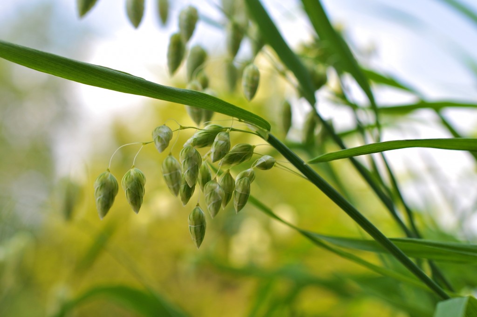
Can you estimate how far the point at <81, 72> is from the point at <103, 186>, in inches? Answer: 1.6 inches.
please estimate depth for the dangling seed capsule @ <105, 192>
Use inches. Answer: 6.5 inches.
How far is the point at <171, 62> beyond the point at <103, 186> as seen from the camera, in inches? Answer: 1.8 inches.
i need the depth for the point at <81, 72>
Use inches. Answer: 5.5 inches.
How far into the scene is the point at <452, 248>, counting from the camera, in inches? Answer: 6.5 inches.
